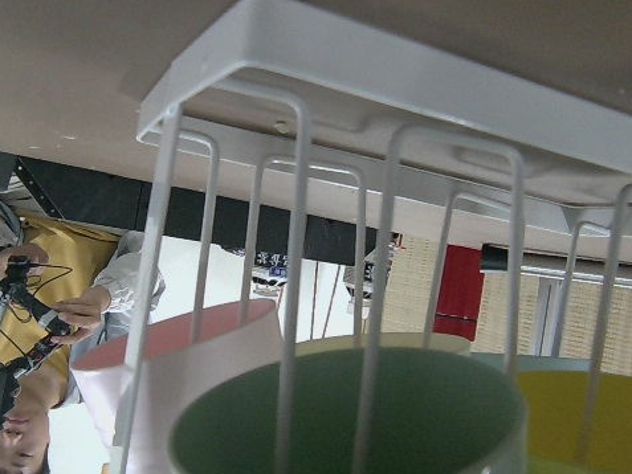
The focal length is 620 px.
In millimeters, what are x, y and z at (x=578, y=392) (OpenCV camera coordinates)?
(80, 47, 192)

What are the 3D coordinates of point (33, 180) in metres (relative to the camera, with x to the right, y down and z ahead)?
(-0.238, -0.048, 0.510)

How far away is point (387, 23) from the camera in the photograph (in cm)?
11.9

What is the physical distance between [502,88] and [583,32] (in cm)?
2.6

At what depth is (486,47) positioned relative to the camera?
0.409 feet

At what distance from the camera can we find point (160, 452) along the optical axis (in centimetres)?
19.0

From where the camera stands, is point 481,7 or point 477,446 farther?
point 477,446

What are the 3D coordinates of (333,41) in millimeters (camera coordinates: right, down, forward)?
(3, -38, 118)

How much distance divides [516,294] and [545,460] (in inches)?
1.93

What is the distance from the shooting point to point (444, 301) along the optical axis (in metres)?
0.791

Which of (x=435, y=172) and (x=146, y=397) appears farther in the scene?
(x=435, y=172)

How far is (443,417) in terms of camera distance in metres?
0.154

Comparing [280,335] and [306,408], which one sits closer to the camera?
[306,408]

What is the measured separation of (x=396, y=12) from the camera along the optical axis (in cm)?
11.4

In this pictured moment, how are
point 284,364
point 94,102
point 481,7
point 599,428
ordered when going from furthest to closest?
point 94,102 > point 599,428 > point 284,364 > point 481,7

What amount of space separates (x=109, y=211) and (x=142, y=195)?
1.31 inches

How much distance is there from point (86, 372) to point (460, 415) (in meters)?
0.116

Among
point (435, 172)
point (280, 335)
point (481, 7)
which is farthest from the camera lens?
point (435, 172)

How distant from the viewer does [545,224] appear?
1.012ft

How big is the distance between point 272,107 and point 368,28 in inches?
3.48

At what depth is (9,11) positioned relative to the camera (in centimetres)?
14.6

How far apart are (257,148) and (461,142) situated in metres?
0.096

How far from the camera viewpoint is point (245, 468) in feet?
0.519
